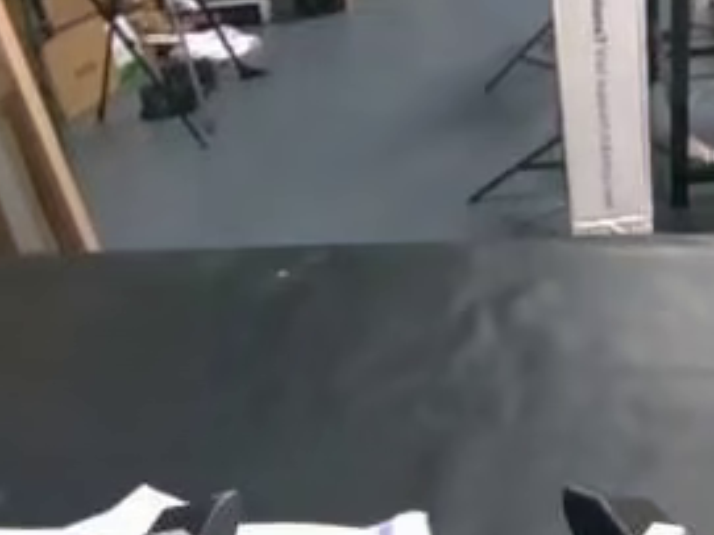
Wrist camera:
Measured from the camera, point 586,467 is 351 millimetres away.
Point 586,467 lies at a distance from point 306,299 of about 212 millimetres.
From where the picture was taken, point 306,299 is about 512 millimetres away.
From the viewpoint of this photo, point 712,451 is 346 millimetres away.
Behind point 140,278, at a greater camera distance, sits point 472,122, by 2484 millimetres.
